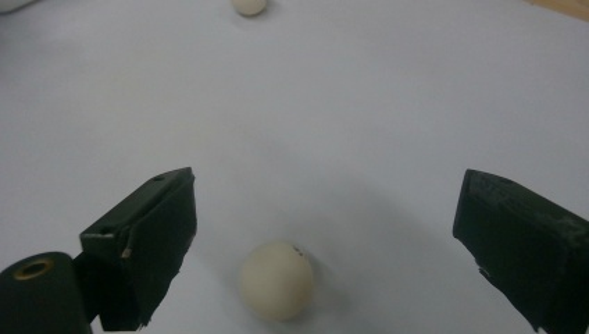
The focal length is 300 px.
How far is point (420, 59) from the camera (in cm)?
27.6
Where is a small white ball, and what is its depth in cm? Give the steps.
Position in the image: (275, 279)
Endpoints: (239, 281), (314, 281)
Size in the image = 314 - 239 = 75 px
True size ≈ 3.9 cm
Depth = focal length · true size / size in the image = 300 · 3.9 / 75 = 15.6 cm
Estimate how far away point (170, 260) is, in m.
0.08
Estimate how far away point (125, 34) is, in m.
0.30
